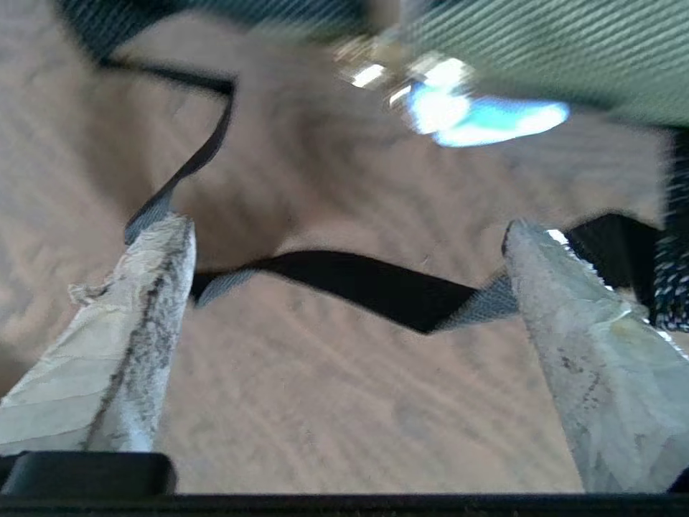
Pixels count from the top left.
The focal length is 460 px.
Range to the spot at (445, 416)? Round it.
~9 inches
Can you tell how far the spot at (250, 390) is from the camera? Round it.
~11 inches
Estimate the distance from the camera to the spot at (402, 150). Round it.
~8 inches
Check whether the distance from the camera to the spot at (245, 104) exceeds 3.8 inches. Reply YES or NO.
YES
Say whether the spot at (41, 184) is located less than 8 inches from the camera that shot this. Reply YES or NO.
NO
Let me know the depth of the spot at (326, 225). Round it.
~9 inches
camera to the spot at (186, 462) distance pls
Round it.
~12 inches
What distance separates the spot at (250, 390) from the spot at (402, 150)? Round it.
~6 inches
